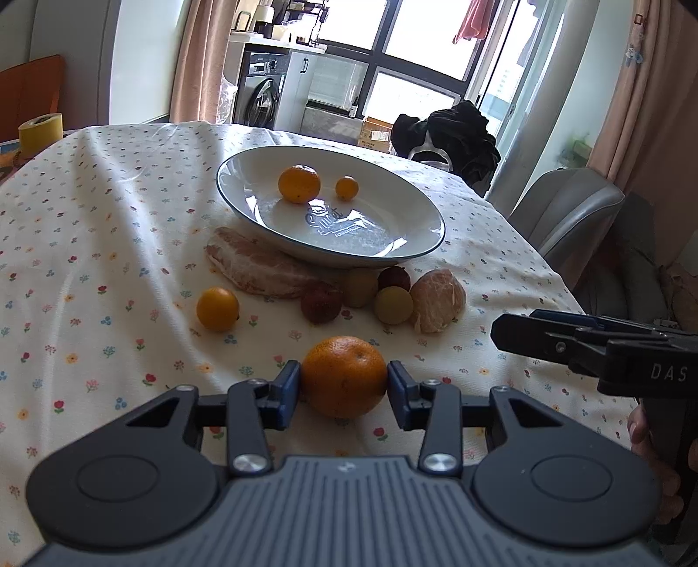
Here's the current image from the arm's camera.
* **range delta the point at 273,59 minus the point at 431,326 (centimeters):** 128.2
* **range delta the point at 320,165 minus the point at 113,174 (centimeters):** 9.2
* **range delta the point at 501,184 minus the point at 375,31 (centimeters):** -85.3
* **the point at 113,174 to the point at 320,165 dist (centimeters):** 22.9
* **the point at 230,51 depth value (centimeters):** 117.0
